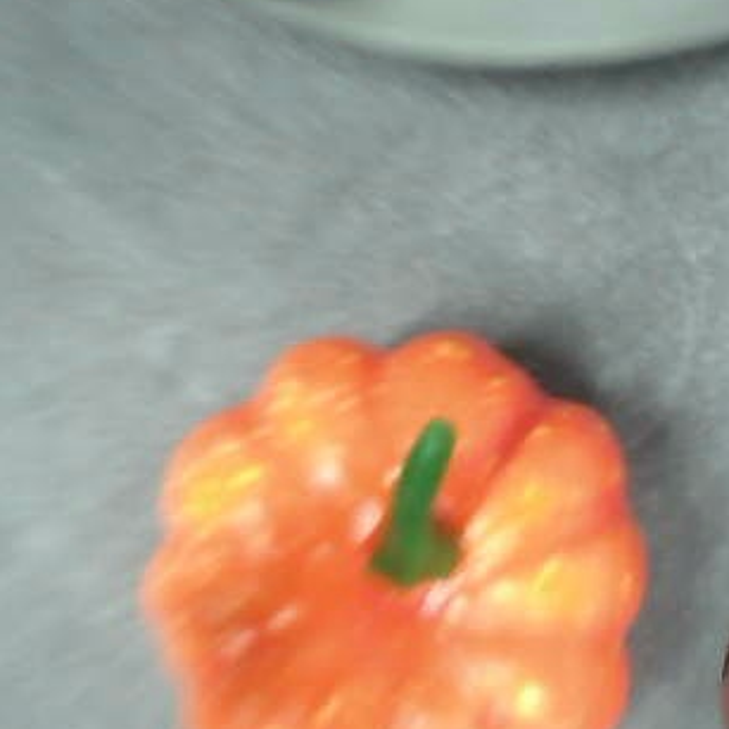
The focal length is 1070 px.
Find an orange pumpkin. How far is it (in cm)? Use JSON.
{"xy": [395, 578], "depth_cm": 15.9}
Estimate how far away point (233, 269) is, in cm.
21.9
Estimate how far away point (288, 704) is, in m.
0.16
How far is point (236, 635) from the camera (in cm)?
16.3
